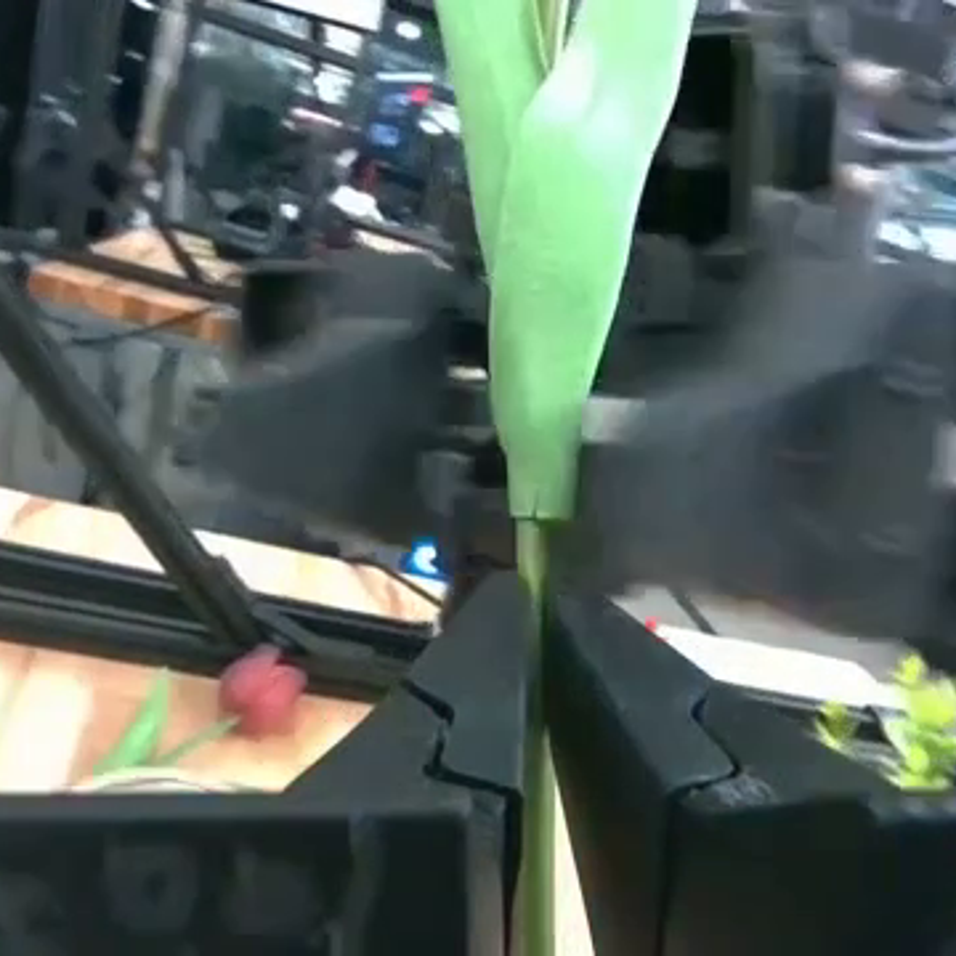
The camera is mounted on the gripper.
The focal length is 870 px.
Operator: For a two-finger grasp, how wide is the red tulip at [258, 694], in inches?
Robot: About 1.8 in.
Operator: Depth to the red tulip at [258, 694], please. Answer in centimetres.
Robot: About 43.2 cm.
